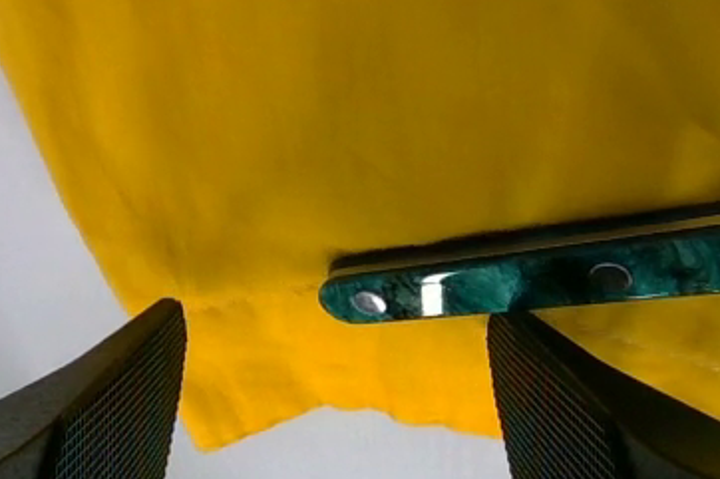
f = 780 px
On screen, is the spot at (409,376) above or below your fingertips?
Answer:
below
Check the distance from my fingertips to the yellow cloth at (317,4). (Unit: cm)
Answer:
roughly 6.3 cm
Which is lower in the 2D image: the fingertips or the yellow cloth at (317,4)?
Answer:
the fingertips
